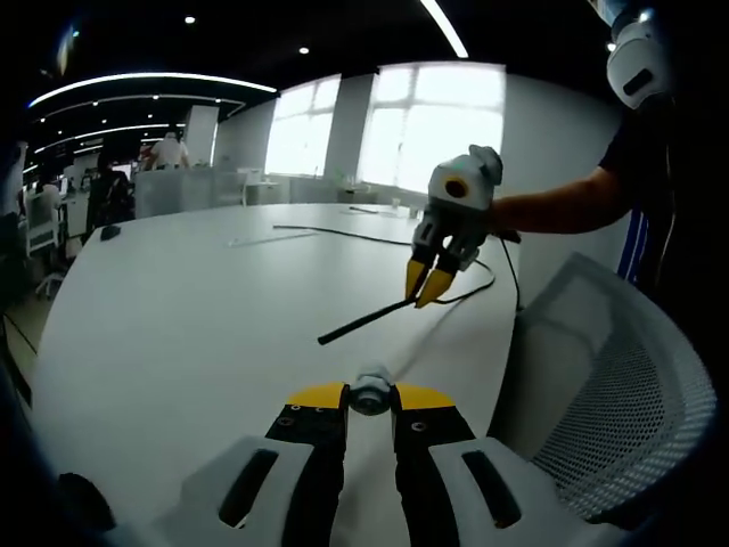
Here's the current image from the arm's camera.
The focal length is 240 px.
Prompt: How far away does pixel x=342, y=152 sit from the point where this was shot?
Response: Pixel x=342, y=152 sits about 3.094m away.

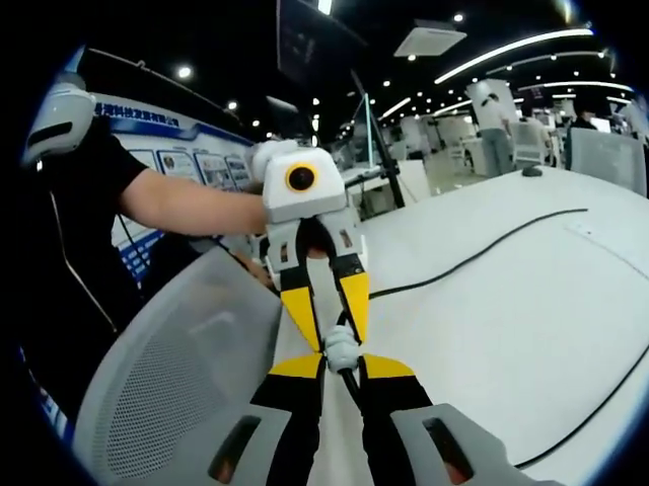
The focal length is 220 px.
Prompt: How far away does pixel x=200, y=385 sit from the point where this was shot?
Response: Pixel x=200, y=385 sits about 0.176m away.

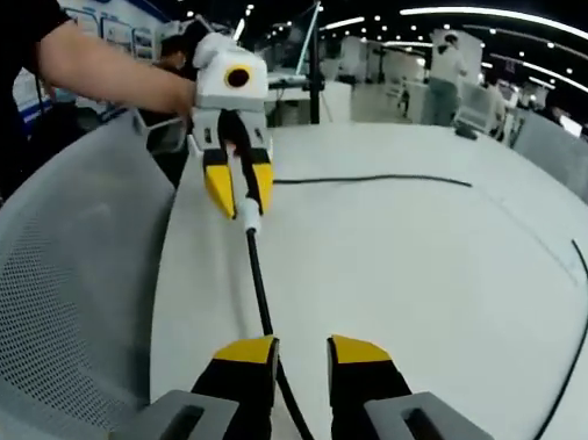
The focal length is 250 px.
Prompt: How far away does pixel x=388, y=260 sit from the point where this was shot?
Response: Pixel x=388, y=260 sits about 0.266m away.

